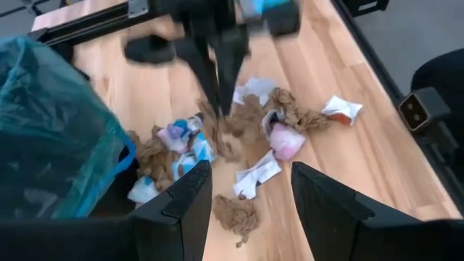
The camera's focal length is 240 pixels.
> Are you pointing at the trash seen at (248, 119) closely enough that the miss is under 0.031m? Yes or no?
no
